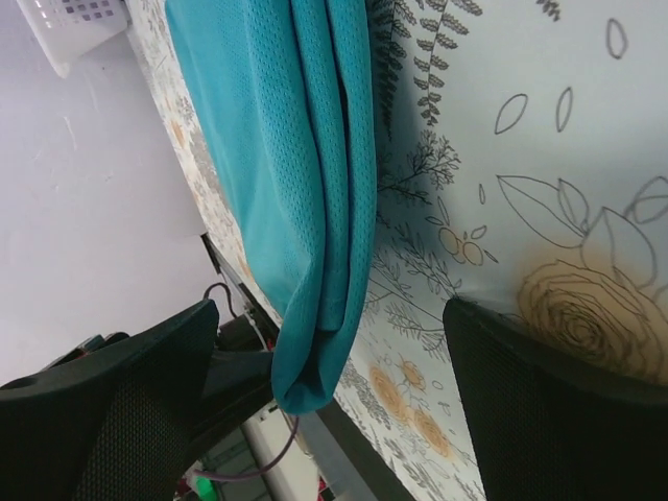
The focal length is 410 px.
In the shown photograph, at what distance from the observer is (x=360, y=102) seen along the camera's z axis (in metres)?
0.108

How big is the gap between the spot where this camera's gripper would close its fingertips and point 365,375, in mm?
145

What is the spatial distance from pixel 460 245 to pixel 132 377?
98mm

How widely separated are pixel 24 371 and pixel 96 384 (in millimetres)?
917

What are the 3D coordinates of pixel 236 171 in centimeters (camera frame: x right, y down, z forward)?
(-5.1, -4.3, 21.3)

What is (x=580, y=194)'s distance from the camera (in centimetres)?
8.7

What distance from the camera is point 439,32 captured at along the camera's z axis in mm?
101

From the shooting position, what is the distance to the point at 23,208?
2.282 ft

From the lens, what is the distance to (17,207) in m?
0.690

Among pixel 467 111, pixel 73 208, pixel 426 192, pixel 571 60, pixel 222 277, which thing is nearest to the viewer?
pixel 571 60

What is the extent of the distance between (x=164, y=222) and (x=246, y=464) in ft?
7.589

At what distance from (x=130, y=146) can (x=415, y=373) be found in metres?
0.728

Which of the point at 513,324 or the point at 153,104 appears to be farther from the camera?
the point at 153,104

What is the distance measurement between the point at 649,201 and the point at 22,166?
2.777 ft

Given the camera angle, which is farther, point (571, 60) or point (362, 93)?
point (362, 93)

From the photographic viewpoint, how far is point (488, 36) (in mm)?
90

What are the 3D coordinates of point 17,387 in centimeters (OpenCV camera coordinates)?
(-5.6, 2.3, 7.1)

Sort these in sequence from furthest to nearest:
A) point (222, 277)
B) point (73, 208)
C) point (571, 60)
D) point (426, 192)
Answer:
point (222, 277), point (73, 208), point (426, 192), point (571, 60)

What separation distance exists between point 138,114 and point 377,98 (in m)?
0.732

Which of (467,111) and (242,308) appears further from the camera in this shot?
(242,308)

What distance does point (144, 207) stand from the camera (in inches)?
31.12

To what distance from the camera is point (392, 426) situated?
276 millimetres

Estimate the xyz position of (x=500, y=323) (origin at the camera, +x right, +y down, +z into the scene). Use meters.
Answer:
(0.052, 0.021, 0.128)

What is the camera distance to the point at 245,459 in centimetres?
266.2

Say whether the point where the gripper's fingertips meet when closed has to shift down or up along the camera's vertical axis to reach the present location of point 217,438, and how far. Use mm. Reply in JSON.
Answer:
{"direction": "down", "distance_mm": 45}

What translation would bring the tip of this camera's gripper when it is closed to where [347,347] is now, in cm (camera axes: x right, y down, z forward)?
(0.5, 0.9, -2.4)

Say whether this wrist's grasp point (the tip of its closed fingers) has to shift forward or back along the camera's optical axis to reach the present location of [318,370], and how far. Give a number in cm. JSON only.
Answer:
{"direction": "back", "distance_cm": 2.5}
